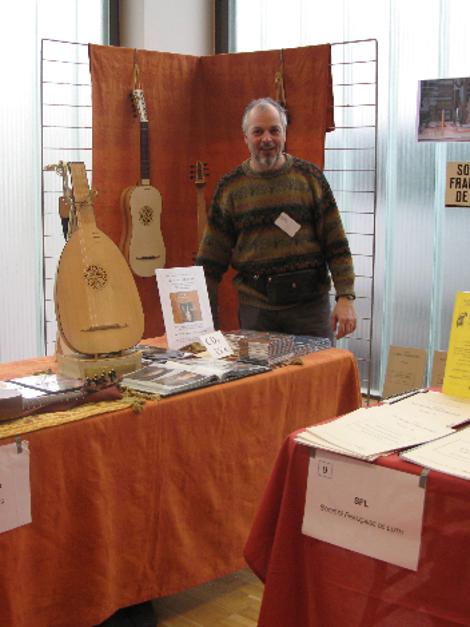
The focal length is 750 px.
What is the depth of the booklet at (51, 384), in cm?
177.8
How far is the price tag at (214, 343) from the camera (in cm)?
210.2
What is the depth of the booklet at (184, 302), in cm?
215.0
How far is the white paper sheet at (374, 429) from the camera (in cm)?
130.8
